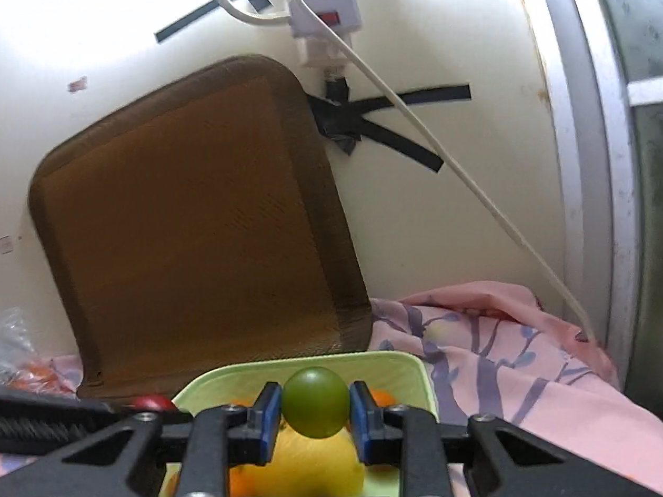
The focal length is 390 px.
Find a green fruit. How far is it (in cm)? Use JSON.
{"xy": [315, 396], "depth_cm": 13.6}
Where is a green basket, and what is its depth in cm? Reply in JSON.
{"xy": [394, 373], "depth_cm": 27.8}
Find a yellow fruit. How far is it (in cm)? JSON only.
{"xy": [306, 467], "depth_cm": 17.5}
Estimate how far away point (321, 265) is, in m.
0.413
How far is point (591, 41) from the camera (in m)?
0.277
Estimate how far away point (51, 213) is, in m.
0.427
